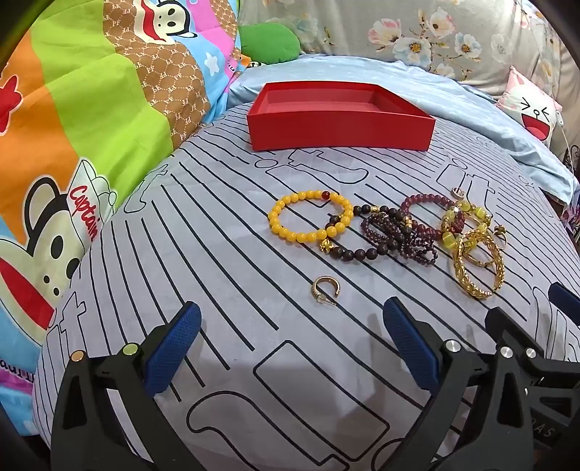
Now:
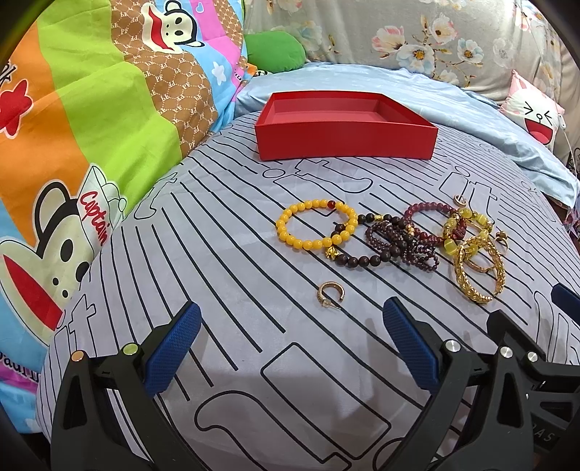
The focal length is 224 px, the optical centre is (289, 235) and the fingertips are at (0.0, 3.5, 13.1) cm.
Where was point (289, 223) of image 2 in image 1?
[282, 215]
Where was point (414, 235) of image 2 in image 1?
[411, 227]
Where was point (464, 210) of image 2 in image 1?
[462, 202]
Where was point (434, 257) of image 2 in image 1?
[432, 251]
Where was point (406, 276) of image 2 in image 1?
[404, 270]
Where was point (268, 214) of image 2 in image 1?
[260, 206]
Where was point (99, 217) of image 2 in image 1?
[89, 211]
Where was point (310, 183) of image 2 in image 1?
[304, 173]
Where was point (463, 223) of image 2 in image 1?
[461, 216]
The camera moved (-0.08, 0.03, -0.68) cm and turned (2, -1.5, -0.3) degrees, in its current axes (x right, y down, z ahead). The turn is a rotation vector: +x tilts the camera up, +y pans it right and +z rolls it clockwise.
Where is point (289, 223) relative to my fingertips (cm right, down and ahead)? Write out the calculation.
In image 1: (282, 215)
Lens distortion: small
With the camera's turn undone = (282, 215) rotated by (-2, 1.5, 0.3) degrees = (288, 223)
Shift in x = 288 - 289 = -1 px, too small to triangulate
Depth ≈ 19.2 cm
Right of the camera = (x - centre x) × depth / focal length = (289 - 289) × 19.2 / 224 = 0.0 cm
Down from the camera = (y - centre y) × depth / focal length = (223 - 235) × 19.2 / 224 = -1.0 cm
Offset = (right, down, depth) - fingertips = (0.0, -1.0, 19.2) - (0.0, 3.5, 13.1) = (0.0, -4.5, 6.1) cm
Between the fingers? no
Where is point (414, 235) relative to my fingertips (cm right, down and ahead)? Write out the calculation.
In image 1: (411, 227)
Lens distortion: too large to triangulate
Depth ≈ 15.2 cm
Right of the camera ≈ 9.5 cm
Down from the camera ≈ 0.0 cm
Offset = (right, down, depth) - fingertips = (9.5, 0.0, 15.2) - (0.0, 3.5, 13.1) = (9.5, -3.5, 2.1) cm
Between the fingers? no
